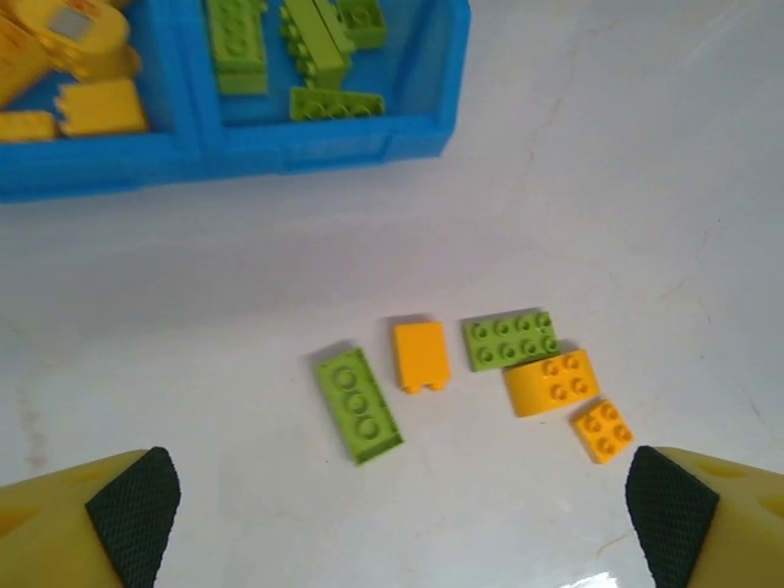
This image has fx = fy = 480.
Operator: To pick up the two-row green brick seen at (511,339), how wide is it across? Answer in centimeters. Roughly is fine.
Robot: 4
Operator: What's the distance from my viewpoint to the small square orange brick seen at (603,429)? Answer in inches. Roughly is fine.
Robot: 13
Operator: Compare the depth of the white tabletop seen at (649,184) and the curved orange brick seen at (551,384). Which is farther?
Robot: white tabletop
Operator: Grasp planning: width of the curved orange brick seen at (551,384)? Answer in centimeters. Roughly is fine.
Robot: 3
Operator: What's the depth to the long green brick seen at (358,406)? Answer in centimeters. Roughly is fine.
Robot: 29
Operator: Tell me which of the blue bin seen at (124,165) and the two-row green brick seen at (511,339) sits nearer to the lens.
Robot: blue bin
